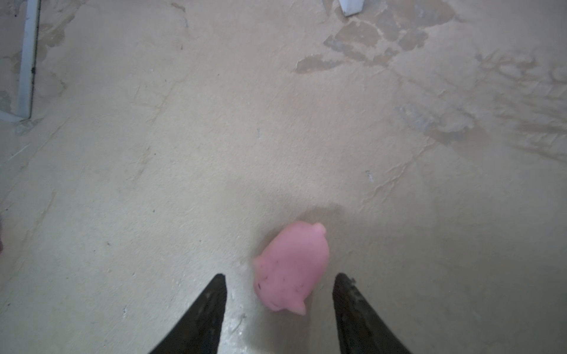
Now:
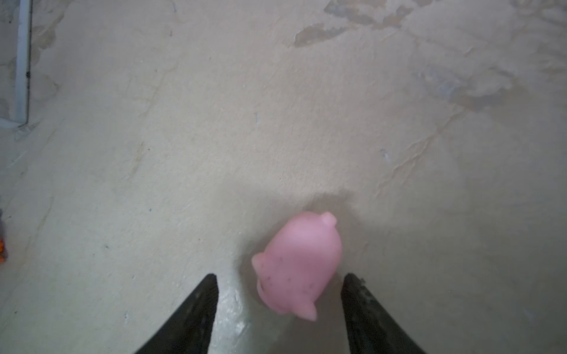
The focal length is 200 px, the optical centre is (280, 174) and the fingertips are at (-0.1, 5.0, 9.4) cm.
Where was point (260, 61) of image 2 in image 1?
[265, 83]
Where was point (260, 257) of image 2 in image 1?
[260, 259]
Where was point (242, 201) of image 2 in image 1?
[242, 207]
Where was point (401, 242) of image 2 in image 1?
[379, 252]
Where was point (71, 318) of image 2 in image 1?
[67, 312]
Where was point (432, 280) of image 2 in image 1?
[403, 285]
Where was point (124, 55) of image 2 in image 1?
[134, 62]
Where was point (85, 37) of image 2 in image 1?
[96, 40]
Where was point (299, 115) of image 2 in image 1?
[297, 134]
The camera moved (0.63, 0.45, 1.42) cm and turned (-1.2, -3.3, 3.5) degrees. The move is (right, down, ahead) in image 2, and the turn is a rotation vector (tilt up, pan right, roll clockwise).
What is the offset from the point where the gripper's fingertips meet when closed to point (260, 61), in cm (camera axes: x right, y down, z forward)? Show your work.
Same point in image 1: (265, 83)
Lens distortion: small
With the camera's turn undone = (265, 83) rotated by (1.2, 3.3, -3.5) degrees = (271, 79)
Disparity in y = 79 - 61 = 18 px
Pixels from centre = 79 - 174 = -95 px
Depth = (focal length * move down - pixels from centre * move ahead) / disparity = (200 * 0.45 - (-95) * 1.42) / 18 = (90 - (-134.9)) / 18 = 224.9 / 18 = 12.5 cm
Right of the camera ≈ -1.2 cm
Down from the camera ≈ -6.6 cm
Offset = (right, down, depth) - fingertips = (-1.2, -6.6, 12.5) - (-0.1, 5.0, 9.4) = (-1.1, -11.6, 3.1) cm
Between the fingers? no
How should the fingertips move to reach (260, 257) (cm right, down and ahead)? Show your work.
Same point in image 1: (260, 259)
Lens distortion: small, but non-square pixels can throw off triangulation
Depth by eye ≈ 9.0 cm
Right of the camera ≈ -0.9 cm
Down from the camera ≈ 3.5 cm
Offset = (right, down, depth) - fingertips = (-0.9, 3.5, 9.0) - (-0.1, 5.0, 9.4) = (-0.8, -1.5, -0.4) cm
Between the fingers? maybe
